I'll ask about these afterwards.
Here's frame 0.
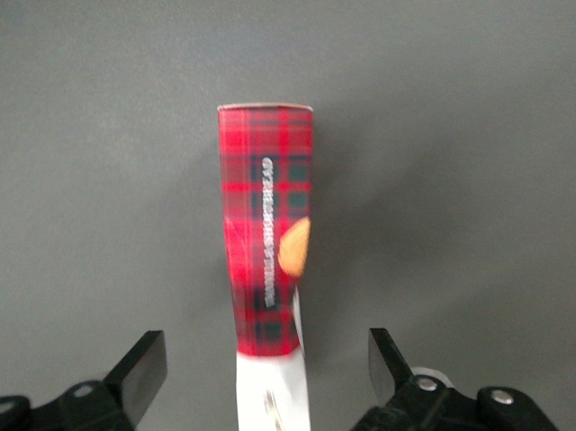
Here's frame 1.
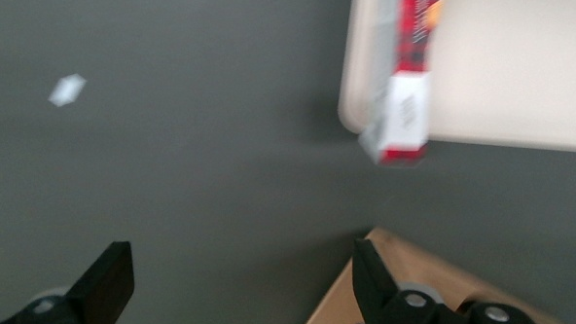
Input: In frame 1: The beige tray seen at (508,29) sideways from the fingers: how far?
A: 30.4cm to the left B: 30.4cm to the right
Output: B
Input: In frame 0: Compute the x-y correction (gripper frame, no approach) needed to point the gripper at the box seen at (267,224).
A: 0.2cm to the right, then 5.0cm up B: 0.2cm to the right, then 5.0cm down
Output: A
